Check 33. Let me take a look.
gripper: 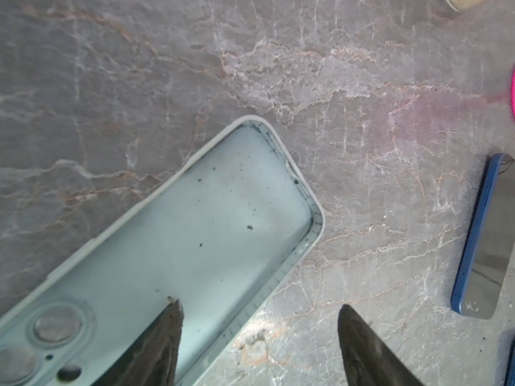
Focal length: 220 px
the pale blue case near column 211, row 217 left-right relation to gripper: left
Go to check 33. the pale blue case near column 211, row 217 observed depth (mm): 105
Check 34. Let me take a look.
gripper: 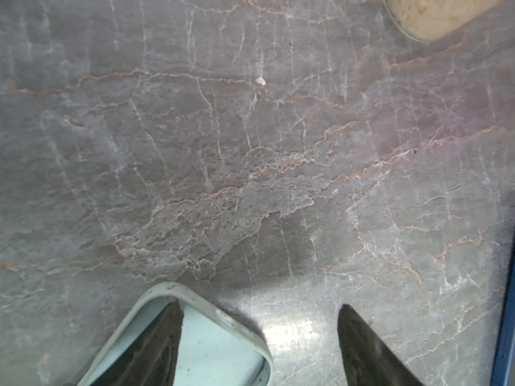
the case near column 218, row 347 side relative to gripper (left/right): left
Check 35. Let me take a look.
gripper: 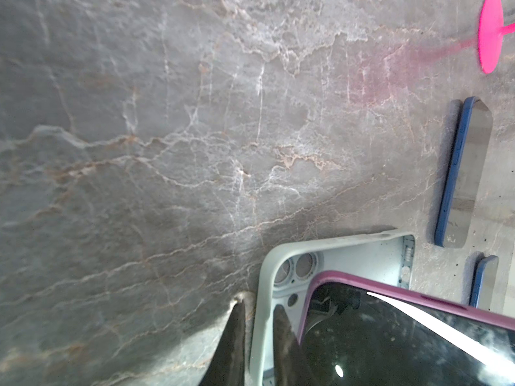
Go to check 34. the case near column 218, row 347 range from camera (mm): 109
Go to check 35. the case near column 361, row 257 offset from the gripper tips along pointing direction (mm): 53
